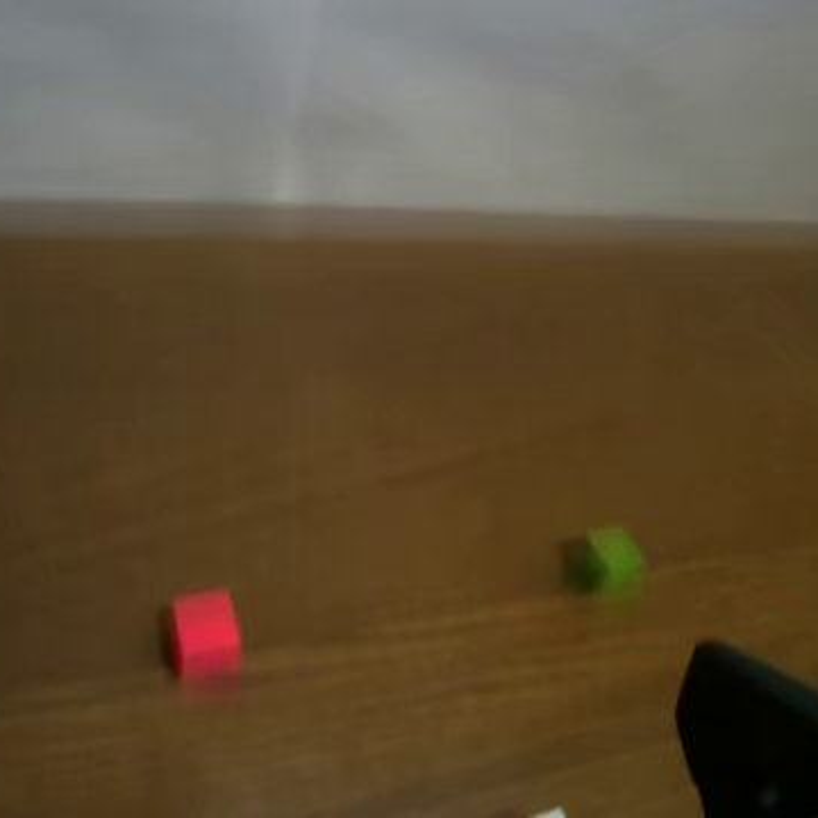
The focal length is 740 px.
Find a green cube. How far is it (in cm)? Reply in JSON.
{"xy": [607, 560], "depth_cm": 40.6}
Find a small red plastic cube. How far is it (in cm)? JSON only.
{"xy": [203, 614], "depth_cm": 32.9}
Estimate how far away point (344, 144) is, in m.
0.608
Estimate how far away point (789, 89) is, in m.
0.706
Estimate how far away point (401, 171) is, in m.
0.645
